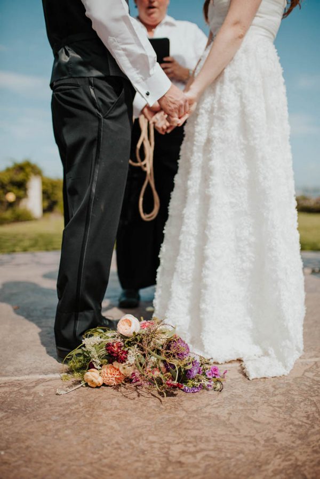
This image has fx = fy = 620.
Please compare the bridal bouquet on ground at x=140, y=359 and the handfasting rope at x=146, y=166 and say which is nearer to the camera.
The bridal bouquet on ground.
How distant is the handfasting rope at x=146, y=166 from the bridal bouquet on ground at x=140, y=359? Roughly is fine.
0.9 m.
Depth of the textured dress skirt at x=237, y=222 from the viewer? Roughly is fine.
1.9 m.
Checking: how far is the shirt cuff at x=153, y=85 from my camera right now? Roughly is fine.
1.8 m.
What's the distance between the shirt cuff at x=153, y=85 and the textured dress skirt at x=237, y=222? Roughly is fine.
0.5 m.
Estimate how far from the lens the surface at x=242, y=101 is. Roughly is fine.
1.9 m.
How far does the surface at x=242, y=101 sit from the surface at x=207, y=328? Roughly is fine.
0.7 m.
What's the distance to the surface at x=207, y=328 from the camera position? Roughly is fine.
1.9 m.
